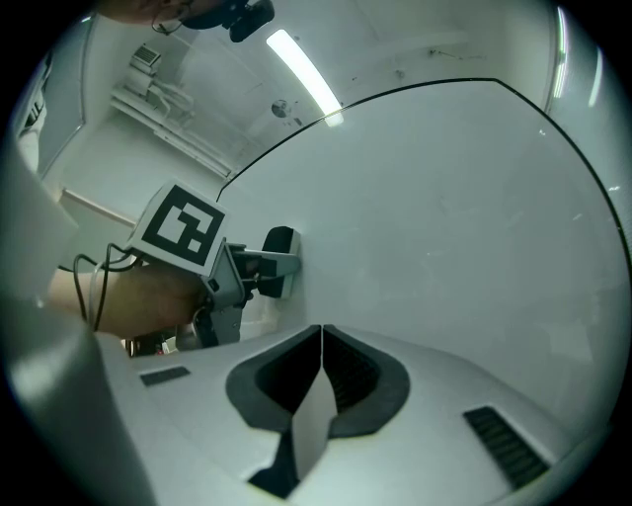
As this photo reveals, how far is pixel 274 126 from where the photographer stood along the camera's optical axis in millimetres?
1871

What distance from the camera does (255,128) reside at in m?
1.866

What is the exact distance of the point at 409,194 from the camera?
0.174m

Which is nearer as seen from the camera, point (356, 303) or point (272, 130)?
point (356, 303)

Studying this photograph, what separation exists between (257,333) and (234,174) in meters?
2.349

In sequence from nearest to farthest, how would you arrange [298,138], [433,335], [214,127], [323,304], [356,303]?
[433,335], [356,303], [323,304], [298,138], [214,127]

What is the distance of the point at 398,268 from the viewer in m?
0.156

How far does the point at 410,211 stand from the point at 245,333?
0.341 metres

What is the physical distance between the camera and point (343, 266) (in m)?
0.194

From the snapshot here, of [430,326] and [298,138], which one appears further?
[298,138]

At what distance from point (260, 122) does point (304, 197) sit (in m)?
2.541

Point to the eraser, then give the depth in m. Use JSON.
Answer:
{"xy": [281, 242], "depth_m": 0.226}

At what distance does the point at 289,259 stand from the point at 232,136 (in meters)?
2.944

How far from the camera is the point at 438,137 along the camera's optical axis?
168mm

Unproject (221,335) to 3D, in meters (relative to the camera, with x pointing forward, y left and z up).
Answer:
(0.133, 0.105, -0.091)

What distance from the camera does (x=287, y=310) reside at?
0.711 feet

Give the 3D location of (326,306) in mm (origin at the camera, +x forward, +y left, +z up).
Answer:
(187, -11, -72)

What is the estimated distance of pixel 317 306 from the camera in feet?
0.636

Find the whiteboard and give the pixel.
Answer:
(464, 218)
